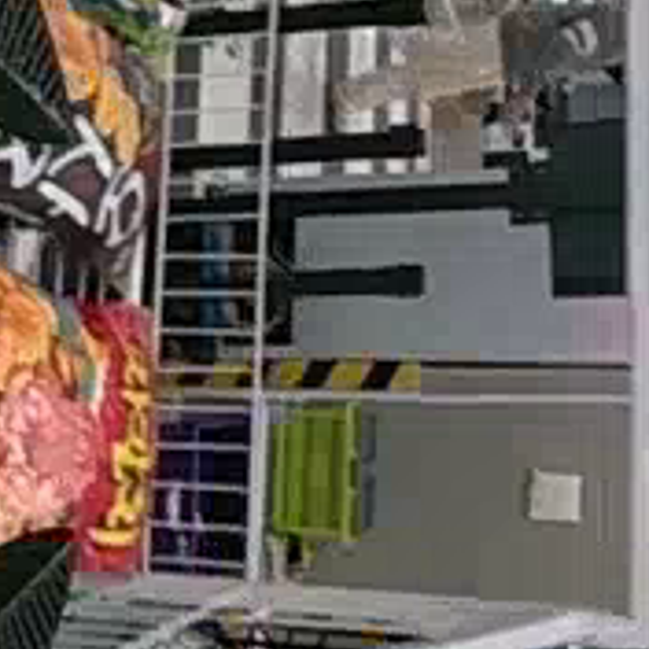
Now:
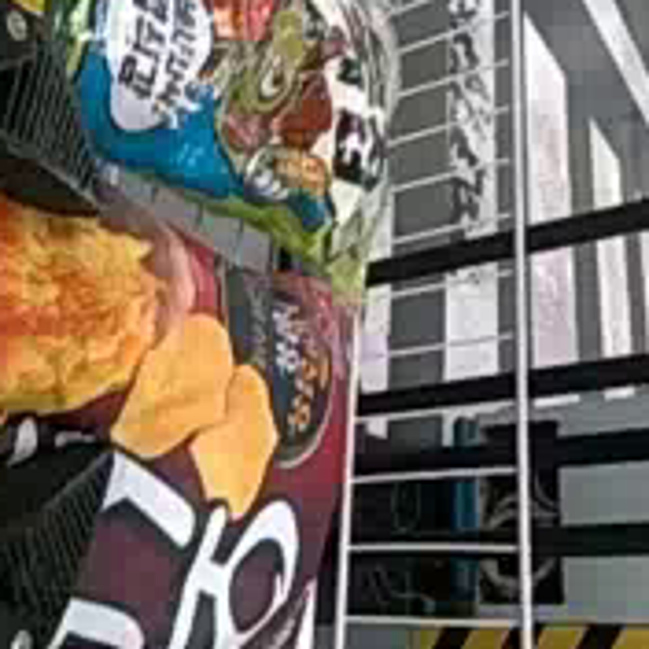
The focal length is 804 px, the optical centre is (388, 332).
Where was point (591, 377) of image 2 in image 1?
[330, 150]
